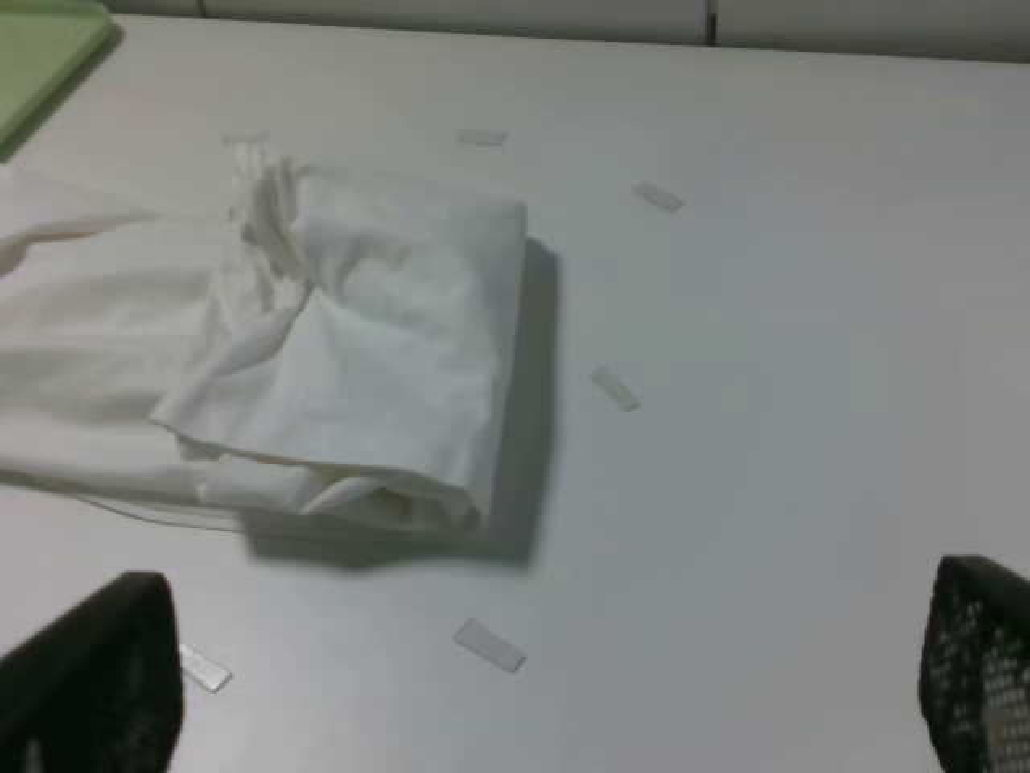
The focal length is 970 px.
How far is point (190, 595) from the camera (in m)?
0.422
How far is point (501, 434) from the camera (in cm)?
46.0
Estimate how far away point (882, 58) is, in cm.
63.3
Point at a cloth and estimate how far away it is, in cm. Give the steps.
Position in the image: (295, 363)
Edge pixels: (244, 527), (265, 162)
Apparent size = √((265 − 244)² + (527 − 162)²) = 366 px
Actual size ≈ 17.4 cm
Depth = focal length × actual size / apparent size = 970 × 17.4 / 366 = 46.1 cm
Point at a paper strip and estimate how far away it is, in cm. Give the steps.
Position in the image: (473, 636)
Edge pixels: (462, 628), (519, 667)
Apparent size = √((519 − 462)² + (667 − 628)²) = 69 px
Actual size ≈ 2.9 cm
Depth = focal length × actual size / apparent size = 970 × 2.9 / 69 = 40.8 cm
